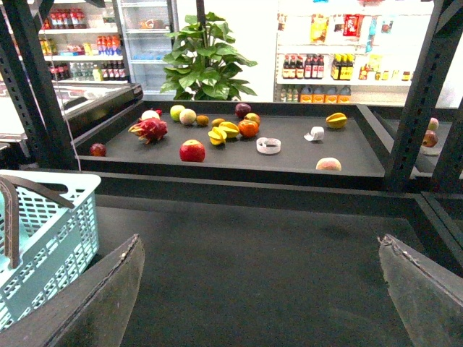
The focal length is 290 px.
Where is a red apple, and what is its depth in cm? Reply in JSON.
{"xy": [192, 150], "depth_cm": 105.5}
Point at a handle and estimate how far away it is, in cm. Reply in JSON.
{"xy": [9, 182], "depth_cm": 44.3}
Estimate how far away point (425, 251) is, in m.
0.666
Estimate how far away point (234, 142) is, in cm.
125.2
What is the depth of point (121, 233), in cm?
75.0
